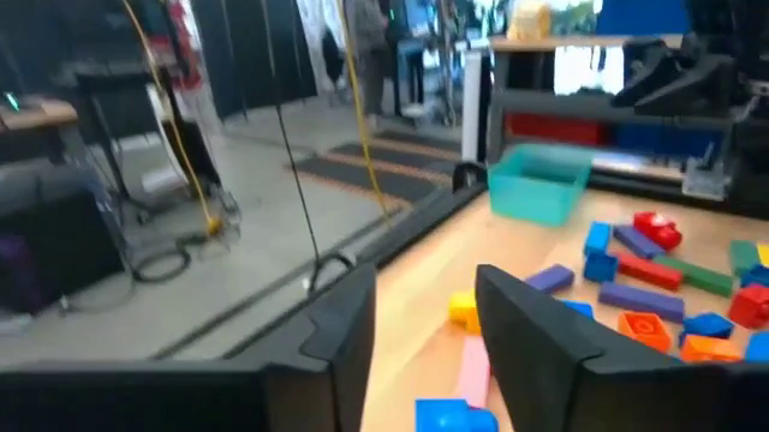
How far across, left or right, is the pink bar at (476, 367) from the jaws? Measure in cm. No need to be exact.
right 6 cm
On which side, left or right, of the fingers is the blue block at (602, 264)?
right
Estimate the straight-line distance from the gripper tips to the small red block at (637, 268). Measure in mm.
437 mm
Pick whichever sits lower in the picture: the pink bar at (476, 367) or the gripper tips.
the pink bar at (476, 367)
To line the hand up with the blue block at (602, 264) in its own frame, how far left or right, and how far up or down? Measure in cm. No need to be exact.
right 23 cm, down 14 cm
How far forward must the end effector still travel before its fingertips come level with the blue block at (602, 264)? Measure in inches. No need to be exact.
12 in
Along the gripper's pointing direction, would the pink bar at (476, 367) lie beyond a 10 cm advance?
yep
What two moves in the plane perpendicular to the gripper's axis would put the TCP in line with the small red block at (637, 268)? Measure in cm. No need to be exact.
right 28 cm, down 15 cm
